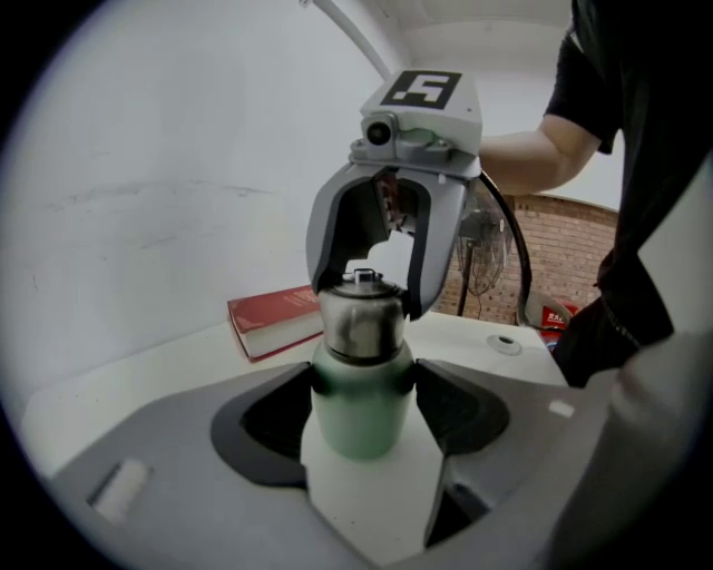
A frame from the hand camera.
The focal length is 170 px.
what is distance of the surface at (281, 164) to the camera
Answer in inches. I'd estimate 14.0 in.
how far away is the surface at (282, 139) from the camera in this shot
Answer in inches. It's 13.3 in away.
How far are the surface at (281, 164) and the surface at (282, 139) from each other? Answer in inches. They're about 2.8 in apart.
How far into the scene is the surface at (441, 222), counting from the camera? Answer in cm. Maybe 9.1 cm.
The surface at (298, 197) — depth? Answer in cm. It's about 42.4 cm away.
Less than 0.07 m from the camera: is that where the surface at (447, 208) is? no
